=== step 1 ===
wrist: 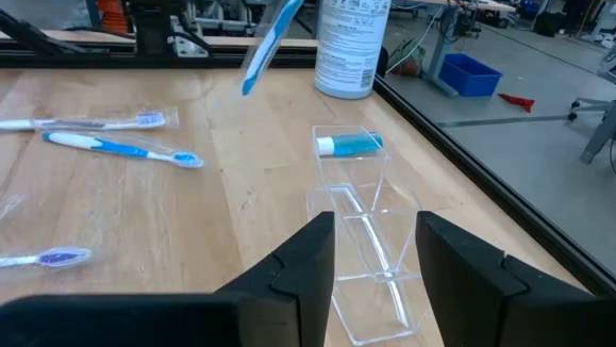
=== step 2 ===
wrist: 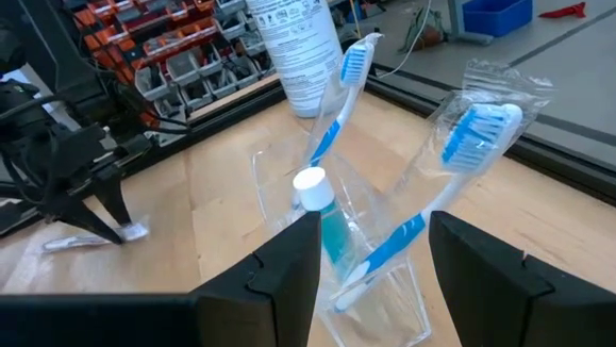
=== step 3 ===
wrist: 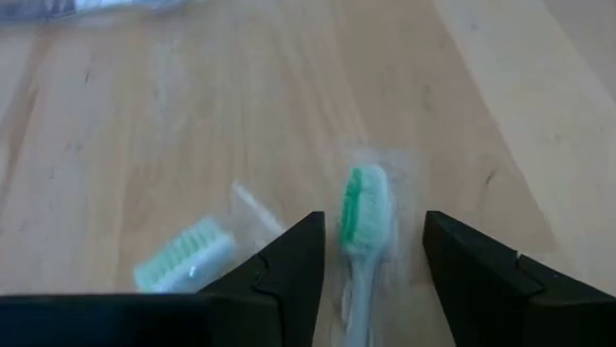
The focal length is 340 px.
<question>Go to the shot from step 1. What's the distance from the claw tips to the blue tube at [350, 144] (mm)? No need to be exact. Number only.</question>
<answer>340</answer>
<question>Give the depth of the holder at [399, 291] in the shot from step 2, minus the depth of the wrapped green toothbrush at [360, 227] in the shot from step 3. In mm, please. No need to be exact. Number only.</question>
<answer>141</answer>
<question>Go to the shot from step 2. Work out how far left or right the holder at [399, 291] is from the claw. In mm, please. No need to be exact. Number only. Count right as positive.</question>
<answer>30</answer>
